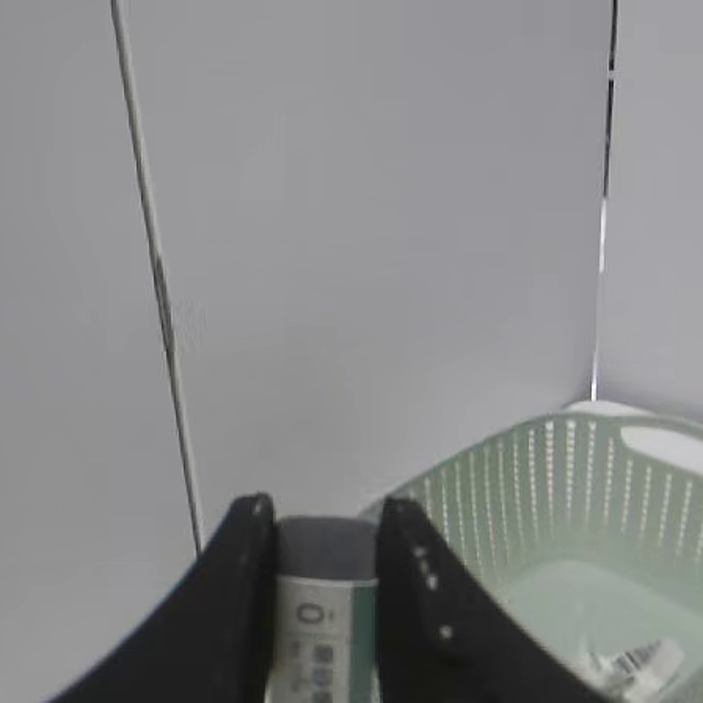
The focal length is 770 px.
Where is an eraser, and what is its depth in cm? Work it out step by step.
Pixel: (327, 661)
Endpoints: (276, 634), (372, 634)
Size in pixels = 372 − 276 = 96 px
Physical size ≈ 1.3 cm
Depth = focal length × physical size ÷ size in pixels = 770 × 1.3 ÷ 96 = 10.4 cm
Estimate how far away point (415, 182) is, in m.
0.439
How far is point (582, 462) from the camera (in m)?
0.439
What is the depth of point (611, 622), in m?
0.402
